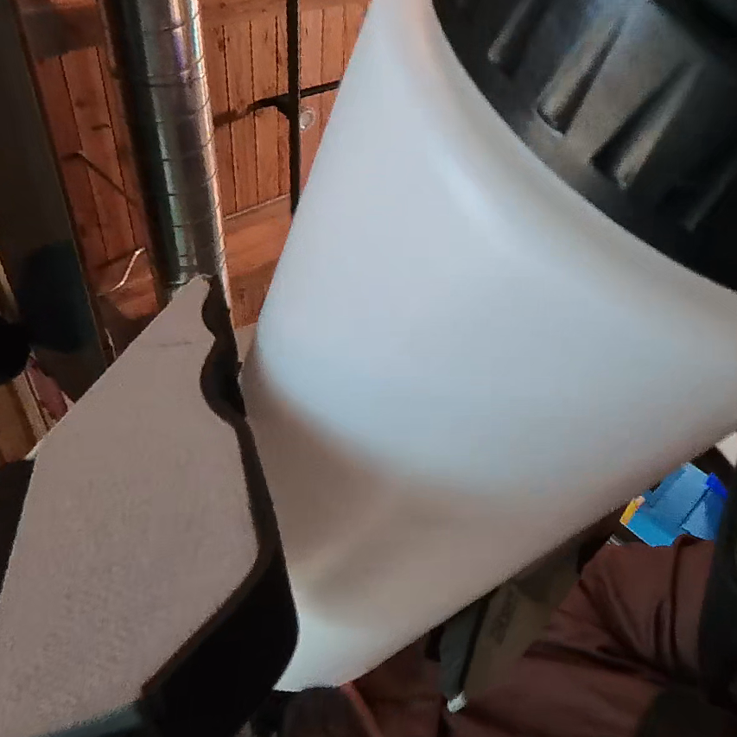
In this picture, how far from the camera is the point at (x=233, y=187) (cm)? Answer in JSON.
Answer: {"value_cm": 349.3}
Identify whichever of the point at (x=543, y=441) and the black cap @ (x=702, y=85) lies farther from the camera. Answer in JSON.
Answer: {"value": "point at (x=543, y=441)"}
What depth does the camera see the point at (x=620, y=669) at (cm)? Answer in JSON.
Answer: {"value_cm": 41.9}
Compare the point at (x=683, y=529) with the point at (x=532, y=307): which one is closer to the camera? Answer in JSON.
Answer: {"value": "point at (x=532, y=307)"}
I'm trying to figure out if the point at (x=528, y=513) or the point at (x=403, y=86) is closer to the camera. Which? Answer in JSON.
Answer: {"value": "point at (x=403, y=86)"}
